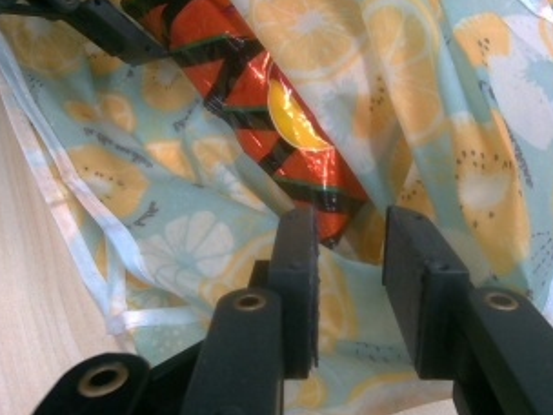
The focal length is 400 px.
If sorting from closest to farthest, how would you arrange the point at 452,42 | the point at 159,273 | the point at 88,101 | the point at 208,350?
the point at 208,350 < the point at 452,42 < the point at 159,273 < the point at 88,101

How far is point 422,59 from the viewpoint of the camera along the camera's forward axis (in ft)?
0.330

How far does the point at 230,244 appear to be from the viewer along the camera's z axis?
0.163 metres

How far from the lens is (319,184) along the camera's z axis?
0.469 ft

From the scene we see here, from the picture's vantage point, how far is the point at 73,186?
0.627 ft

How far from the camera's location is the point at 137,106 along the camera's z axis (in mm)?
214

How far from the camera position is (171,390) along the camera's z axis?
6.3 cm

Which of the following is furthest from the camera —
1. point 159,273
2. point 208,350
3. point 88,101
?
point 88,101

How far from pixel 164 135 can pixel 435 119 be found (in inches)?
5.34

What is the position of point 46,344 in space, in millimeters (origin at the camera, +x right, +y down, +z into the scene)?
(-100, 60, 181)

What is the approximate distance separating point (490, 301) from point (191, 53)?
0.155 metres

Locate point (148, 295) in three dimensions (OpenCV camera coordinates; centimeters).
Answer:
(-5.2, 3.6, 16.8)

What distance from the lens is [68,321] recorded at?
184mm

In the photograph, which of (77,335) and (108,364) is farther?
(77,335)

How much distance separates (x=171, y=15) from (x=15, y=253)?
0.133 m

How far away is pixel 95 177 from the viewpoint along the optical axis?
0.193 m

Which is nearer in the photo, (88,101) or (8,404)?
(8,404)

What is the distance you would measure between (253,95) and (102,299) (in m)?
0.106

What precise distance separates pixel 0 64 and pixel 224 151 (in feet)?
0.424

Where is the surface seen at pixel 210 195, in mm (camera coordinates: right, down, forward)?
(-29, -5, 178)

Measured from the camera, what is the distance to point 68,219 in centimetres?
18.9

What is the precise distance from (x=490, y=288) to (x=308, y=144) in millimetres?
94

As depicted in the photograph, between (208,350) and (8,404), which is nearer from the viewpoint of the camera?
(208,350)
